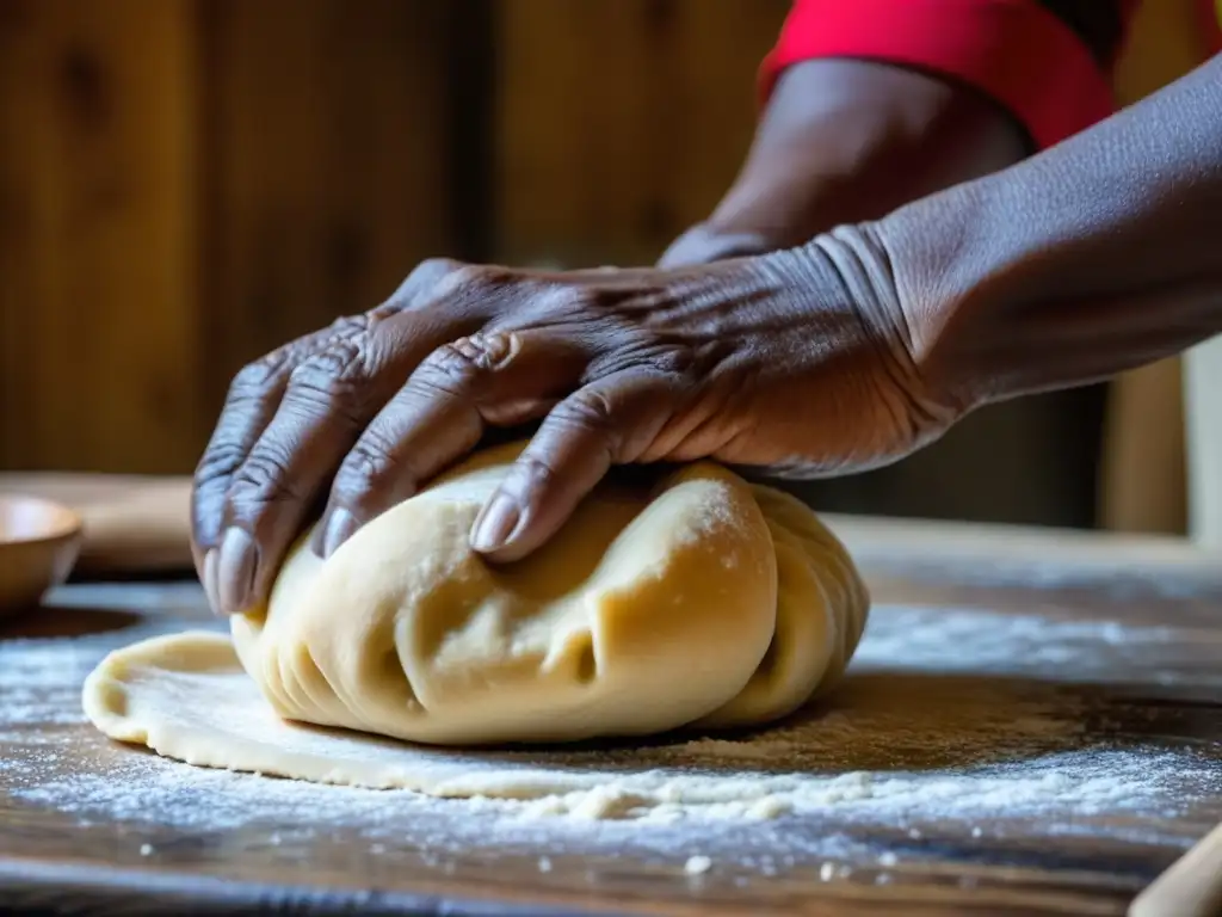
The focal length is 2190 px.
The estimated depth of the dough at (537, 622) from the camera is 19.9 inches.
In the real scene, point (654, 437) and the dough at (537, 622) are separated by 2.3 inches, point to point.
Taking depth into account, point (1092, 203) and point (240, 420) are 8.6 inches apart.
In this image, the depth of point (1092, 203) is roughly 20.9 inches.
